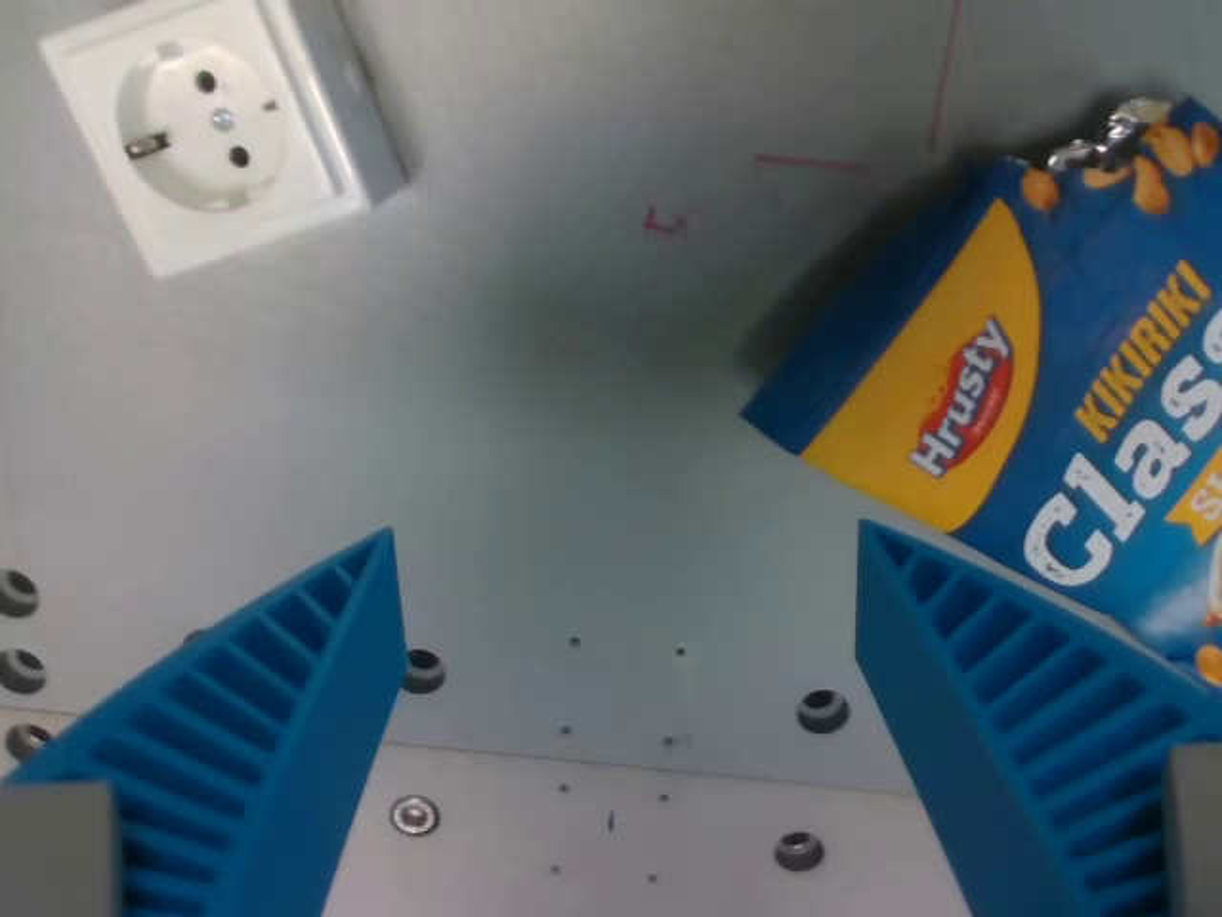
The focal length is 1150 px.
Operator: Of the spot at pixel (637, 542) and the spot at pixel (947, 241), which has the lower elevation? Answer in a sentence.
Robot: Of the spot at pixel (637, 542) and the spot at pixel (947, 241), the spot at pixel (637, 542) is lower.
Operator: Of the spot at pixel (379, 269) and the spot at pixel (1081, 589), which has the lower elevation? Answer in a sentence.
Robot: The one that's lower is the spot at pixel (379, 269).
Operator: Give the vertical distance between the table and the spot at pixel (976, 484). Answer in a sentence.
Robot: Relative to the table, the height of the spot at pixel (976, 484) is 3.3 cm.
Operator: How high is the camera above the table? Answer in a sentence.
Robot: The lens's height over the table is 33.8 cm.
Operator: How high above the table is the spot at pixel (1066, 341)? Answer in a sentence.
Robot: Measured up from the table, the spot at pixel (1066, 341) is at 3.2 cm.
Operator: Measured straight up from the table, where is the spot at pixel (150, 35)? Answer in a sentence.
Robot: Measured up from the table, the spot at pixel (150, 35) is at 4.7 cm.
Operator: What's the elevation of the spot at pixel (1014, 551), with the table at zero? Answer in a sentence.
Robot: Relative to the table, the height of the spot at pixel (1014, 551) is 3.1 cm.
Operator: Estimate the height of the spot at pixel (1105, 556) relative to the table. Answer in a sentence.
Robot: Relative to the table, the height of the spot at pixel (1105, 556) is 3.1 cm.
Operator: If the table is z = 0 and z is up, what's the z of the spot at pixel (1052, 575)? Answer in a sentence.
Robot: Relative to the table, the height of the spot at pixel (1052, 575) is 2.9 cm.
